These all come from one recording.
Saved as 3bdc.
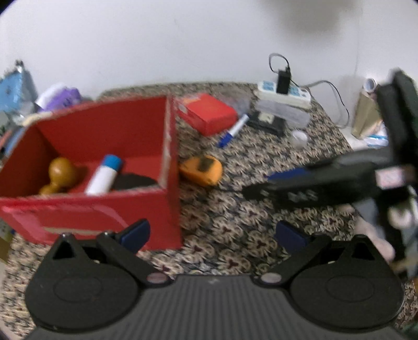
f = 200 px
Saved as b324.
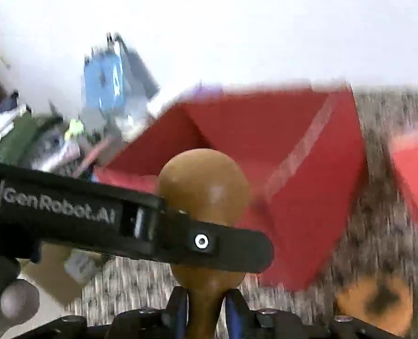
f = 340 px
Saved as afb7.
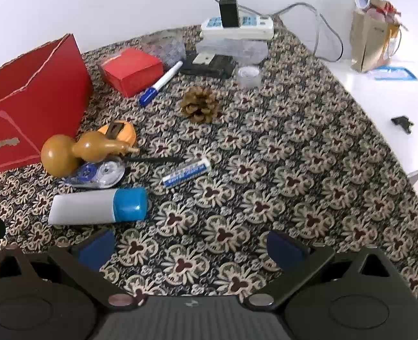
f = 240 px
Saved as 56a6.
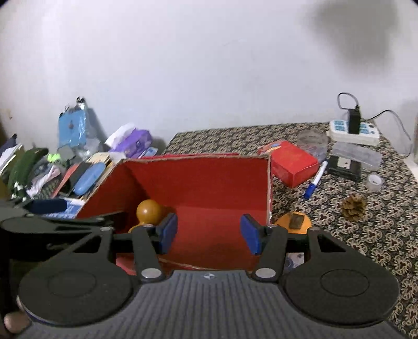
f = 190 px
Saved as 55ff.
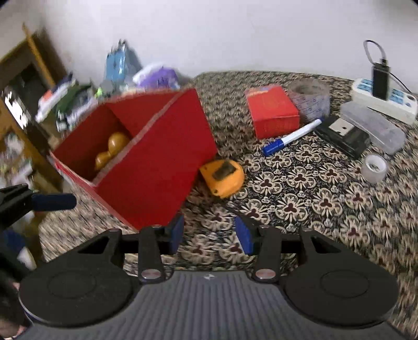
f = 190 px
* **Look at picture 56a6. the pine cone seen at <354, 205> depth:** 11 inches
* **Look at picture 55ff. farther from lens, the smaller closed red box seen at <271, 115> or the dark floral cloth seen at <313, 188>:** the smaller closed red box
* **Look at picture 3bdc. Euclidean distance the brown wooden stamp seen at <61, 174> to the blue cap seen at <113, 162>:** 4 inches
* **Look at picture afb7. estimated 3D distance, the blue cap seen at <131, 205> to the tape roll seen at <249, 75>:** 11 inches
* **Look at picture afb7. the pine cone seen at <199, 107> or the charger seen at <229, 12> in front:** the pine cone
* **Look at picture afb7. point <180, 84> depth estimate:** 16 inches
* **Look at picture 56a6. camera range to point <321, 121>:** 24 inches
